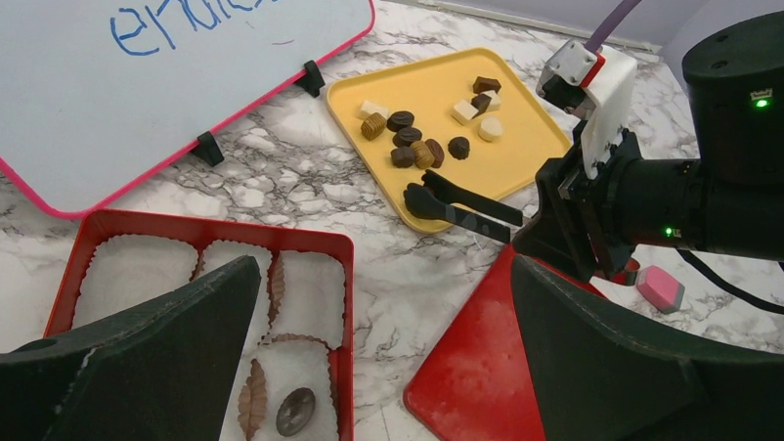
Centering the tool tip on the red box at (108, 223) calls for a sideways translation of 8.6 inches to the left.
Horizontally, the dark chocolate at (410, 135) is offset from the gripper to the right.
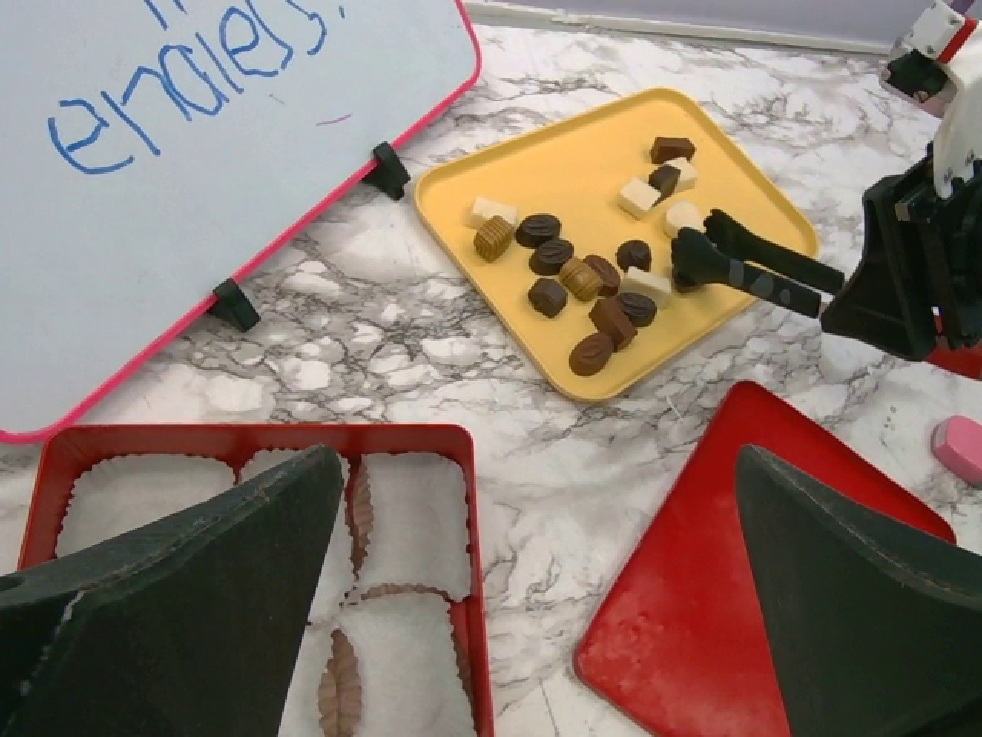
Centering the tool tip on the red box at (89, 444) calls for a sideways translation of 9.0 inches to the left.
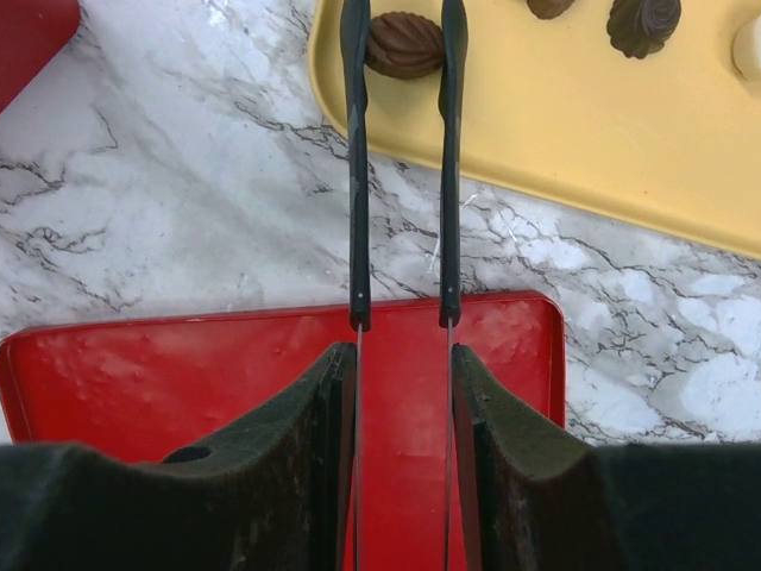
Centering the tool tip on the dark chocolate at (635, 41) calls for a sideways translation of 3.7 inches to the right.
